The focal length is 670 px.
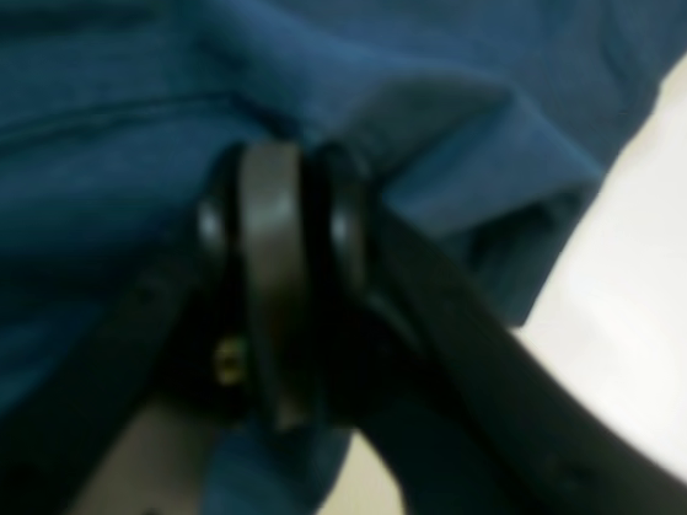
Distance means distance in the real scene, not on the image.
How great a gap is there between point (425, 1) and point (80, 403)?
0.384 feet

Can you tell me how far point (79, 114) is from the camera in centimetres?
13.3

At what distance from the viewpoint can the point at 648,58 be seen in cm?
15.3

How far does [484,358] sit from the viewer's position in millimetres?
72

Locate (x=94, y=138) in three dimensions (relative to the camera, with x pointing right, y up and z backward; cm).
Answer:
(-5.1, 2.4, -13.4)

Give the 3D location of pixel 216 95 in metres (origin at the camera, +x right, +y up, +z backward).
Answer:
(-0.026, 0.033, -0.136)

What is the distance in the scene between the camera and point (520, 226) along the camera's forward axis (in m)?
0.151

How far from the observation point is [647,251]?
0.175m

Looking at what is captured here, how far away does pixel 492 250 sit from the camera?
0.152m

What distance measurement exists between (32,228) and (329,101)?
6.4 centimetres

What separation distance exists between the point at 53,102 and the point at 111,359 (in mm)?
81

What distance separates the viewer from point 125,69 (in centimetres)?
13.5

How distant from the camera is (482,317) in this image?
0.080 meters

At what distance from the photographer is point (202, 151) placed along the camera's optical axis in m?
0.135

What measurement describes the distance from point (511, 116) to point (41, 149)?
0.096 m

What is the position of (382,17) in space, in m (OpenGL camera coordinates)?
(0.008, 0.052, -0.147)
